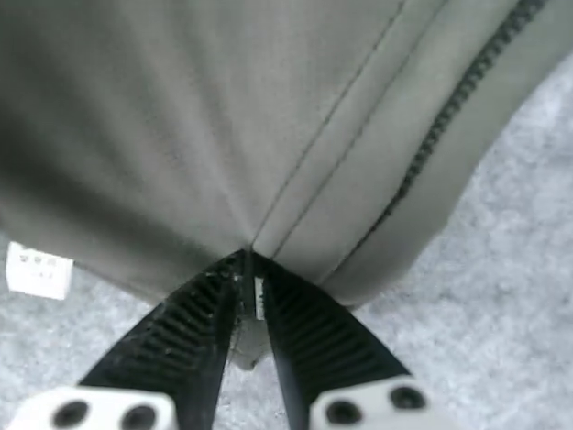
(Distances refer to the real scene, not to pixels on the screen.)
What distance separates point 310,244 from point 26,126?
0.086m

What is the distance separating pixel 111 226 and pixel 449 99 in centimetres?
10.3

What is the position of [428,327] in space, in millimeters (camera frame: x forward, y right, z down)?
(143, 48, 38)

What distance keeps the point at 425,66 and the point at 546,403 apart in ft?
0.462

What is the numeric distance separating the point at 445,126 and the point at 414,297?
0.059 meters

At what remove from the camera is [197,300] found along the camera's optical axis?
0.348 feet

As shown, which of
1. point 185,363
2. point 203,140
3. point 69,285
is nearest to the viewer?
point 185,363

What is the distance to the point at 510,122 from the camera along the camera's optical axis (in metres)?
0.105

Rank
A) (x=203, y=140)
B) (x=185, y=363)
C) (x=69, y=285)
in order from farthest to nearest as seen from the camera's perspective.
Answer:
1. (x=69, y=285)
2. (x=203, y=140)
3. (x=185, y=363)

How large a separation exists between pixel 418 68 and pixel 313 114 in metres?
0.027

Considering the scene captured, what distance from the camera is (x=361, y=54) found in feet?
0.328

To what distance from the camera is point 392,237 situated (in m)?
0.121

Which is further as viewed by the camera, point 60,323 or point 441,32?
point 60,323

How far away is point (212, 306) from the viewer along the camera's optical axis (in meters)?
0.104

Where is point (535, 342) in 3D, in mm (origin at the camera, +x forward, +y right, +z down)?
(143, 85, 43)

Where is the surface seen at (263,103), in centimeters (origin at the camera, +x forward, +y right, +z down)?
(10.8, -0.6, -2.9)

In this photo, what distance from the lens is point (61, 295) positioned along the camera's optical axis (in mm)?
147

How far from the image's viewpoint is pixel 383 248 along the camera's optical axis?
0.403 ft

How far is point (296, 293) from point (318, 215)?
0.023m

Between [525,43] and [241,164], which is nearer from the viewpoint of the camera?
[525,43]

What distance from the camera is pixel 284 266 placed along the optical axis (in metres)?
0.129

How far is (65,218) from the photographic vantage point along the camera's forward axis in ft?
0.414

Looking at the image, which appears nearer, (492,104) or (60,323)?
(492,104)
